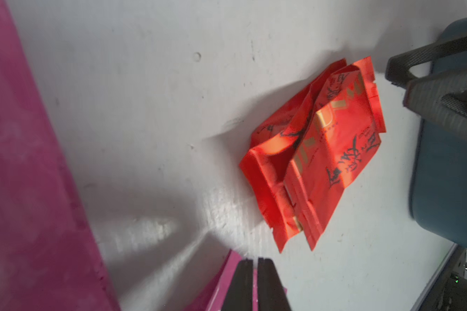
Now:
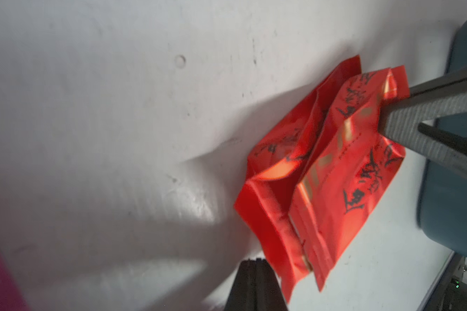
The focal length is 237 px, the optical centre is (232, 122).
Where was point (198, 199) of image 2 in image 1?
[210, 163]
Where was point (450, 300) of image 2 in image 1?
[450, 294]
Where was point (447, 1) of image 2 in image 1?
[426, 10]
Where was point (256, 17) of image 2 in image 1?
[253, 24]
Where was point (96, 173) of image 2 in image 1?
[138, 135]
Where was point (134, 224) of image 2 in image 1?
[163, 178]
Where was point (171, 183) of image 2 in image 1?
[190, 149]
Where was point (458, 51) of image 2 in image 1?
[439, 54]
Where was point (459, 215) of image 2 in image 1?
[446, 203]
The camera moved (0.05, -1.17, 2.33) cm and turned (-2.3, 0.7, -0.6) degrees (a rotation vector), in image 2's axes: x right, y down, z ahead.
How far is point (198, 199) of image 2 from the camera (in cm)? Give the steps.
Same point in image 1: (210, 163)
Lens distortion: small, but non-square pixels can throw off triangulation
Depth by eye ≈ 8.3 cm
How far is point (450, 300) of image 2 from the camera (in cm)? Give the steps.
Same point in image 1: (450, 294)
Lens distortion: small, but non-square pixels can throw off triangulation
Depth by eye ≈ 32.6 cm
